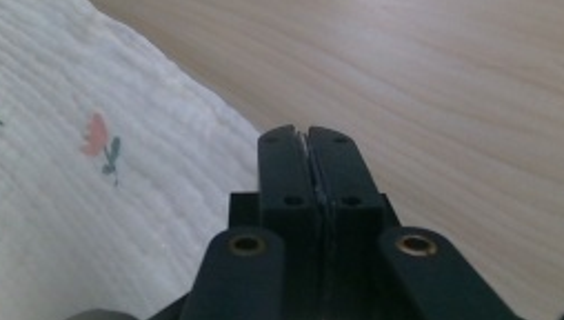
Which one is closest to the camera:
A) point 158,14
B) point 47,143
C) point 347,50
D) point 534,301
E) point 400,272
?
point 400,272

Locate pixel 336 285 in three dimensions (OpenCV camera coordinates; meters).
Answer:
(0.009, 0.020, 0.078)

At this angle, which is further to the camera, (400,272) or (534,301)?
(534,301)

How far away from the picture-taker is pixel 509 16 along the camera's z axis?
0.852 feet

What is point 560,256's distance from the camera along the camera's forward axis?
0.175 meters

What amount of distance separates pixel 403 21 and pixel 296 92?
3.07 inches

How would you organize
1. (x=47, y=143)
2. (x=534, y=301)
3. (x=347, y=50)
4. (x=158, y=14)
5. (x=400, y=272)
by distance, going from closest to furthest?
(x=400, y=272), (x=534, y=301), (x=47, y=143), (x=347, y=50), (x=158, y=14)

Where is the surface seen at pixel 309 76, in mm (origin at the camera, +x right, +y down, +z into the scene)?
(14, -44, 254)

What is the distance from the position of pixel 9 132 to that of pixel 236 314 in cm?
19.1

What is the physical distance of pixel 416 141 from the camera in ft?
0.709

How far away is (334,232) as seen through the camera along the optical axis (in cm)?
7.7

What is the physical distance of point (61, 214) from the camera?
7.47 inches

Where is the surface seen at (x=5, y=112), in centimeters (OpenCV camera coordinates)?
(-12.4, -2.1, 20.9)

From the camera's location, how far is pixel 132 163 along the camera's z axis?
0.567ft

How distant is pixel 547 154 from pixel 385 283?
163 millimetres

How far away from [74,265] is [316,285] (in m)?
0.135

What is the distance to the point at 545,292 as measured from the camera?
16.8 centimetres

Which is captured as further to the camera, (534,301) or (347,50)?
(347,50)

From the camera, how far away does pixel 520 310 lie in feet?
0.543

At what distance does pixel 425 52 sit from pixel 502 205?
97 mm

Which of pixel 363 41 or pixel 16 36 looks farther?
pixel 363 41

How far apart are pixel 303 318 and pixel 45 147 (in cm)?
15.9

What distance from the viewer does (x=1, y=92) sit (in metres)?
0.211
